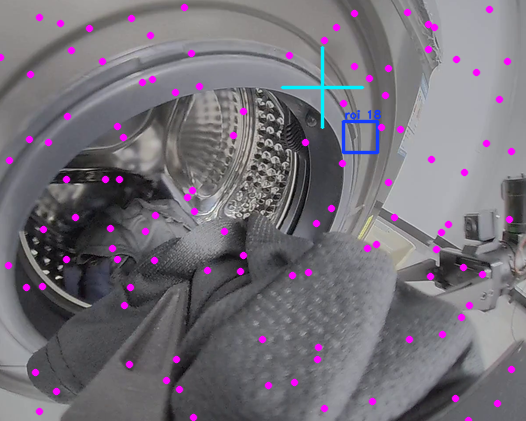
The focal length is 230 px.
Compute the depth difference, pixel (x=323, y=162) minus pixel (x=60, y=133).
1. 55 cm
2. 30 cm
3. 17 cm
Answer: 3
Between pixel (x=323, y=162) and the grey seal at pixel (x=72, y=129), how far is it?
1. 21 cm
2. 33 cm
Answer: 1
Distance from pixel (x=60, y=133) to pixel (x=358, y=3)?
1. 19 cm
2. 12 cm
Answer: 1
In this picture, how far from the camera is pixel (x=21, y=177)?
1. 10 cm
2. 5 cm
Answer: 2
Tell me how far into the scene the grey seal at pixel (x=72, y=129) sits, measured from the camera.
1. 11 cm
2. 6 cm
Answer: 2
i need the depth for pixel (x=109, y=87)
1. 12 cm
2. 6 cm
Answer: 2
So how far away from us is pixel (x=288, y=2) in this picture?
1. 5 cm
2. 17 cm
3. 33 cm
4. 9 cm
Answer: 4
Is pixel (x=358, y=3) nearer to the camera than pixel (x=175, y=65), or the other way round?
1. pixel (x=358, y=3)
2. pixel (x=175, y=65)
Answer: 2
